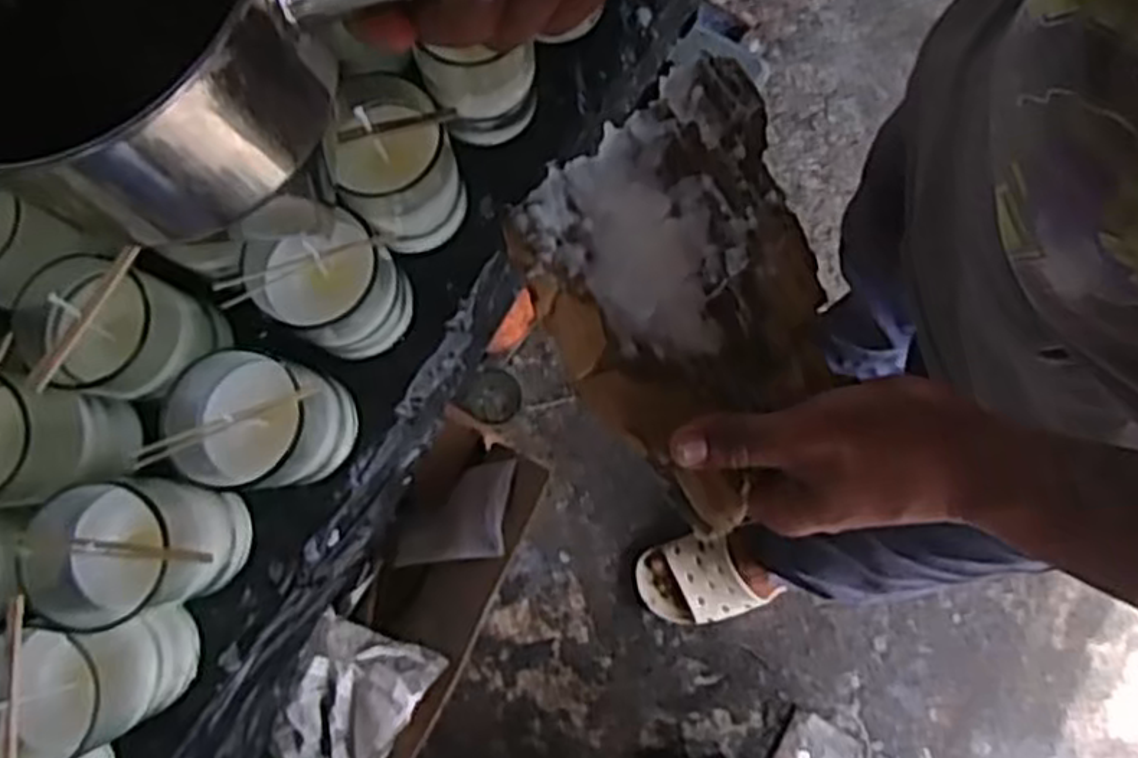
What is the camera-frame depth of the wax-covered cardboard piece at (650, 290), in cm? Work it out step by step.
Opposite edges: (610, 130), (744, 516)
Physical span across the view ≈ 18.0 cm
Span in the image = √((744 − 610)² + (516 − 130)²) = 409 px
Focal length ≈ 960 px
Depth = focal length × physical span ÷ span in the image = 960 × 18.0 ÷ 409 = 42.2 cm
